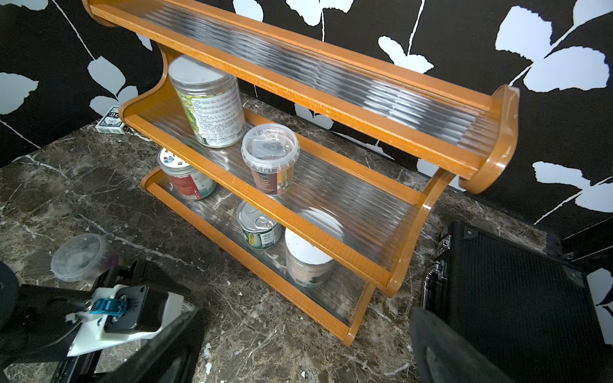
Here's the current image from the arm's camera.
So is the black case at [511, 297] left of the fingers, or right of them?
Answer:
I'm going with right.
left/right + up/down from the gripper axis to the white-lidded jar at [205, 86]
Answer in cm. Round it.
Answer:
The gripper should go 12 centimetres left and 8 centimetres up.
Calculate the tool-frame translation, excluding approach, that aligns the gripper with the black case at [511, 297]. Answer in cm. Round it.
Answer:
The in-plane displacement from the gripper axis to the black case at [511, 297] amounts to 31 centimetres right and 18 centimetres down.
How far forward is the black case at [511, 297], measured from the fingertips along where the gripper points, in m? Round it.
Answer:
It's 0.17 metres.
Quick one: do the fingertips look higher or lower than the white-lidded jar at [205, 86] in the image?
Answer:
In the image, the fingertips appear lower than the white-lidded jar at [205, 86].
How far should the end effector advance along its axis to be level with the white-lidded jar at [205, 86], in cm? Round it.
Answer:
That'd be 23 centimetres.
